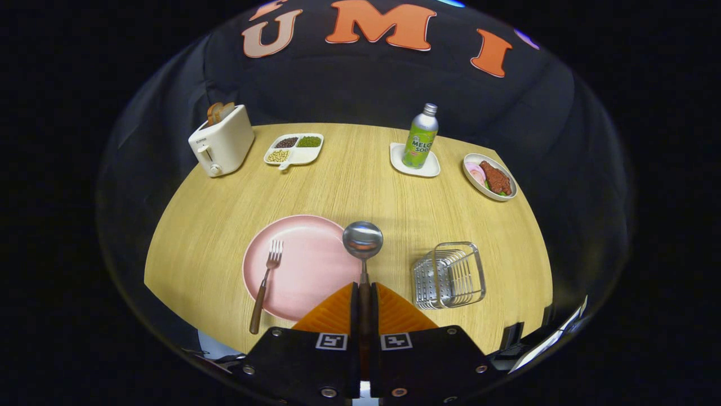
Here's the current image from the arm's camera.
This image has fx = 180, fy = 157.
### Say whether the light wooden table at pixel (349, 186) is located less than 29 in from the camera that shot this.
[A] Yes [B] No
A

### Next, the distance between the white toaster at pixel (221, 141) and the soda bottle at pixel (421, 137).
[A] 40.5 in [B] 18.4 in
B

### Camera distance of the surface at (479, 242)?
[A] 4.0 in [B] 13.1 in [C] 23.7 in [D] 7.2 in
B

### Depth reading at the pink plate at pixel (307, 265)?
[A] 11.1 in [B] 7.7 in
A

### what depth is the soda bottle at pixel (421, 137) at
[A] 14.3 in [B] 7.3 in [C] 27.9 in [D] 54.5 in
A

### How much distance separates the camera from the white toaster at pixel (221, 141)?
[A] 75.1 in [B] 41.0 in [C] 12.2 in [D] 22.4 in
C

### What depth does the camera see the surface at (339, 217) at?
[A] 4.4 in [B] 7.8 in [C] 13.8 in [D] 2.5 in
C

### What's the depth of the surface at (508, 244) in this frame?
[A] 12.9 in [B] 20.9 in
A

